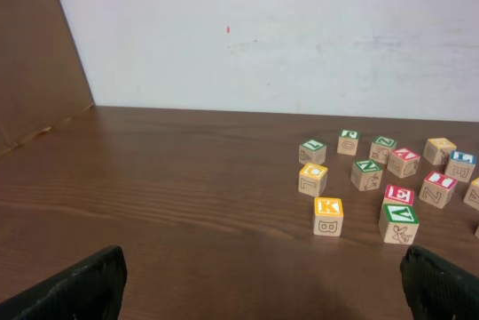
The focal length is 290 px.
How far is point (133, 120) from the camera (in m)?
0.613
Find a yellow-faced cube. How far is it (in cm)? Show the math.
Position in the image: (328, 209)
Opposite edges: (328, 198), (328, 236)
Size in the image = 236 - 198 = 38 px
Actual size ≈ 4.1 cm
Depth = focal length * actual size / size in the image = 290 * 4.1 / 38 = 31.3 cm
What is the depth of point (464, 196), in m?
0.370
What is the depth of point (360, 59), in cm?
54.2
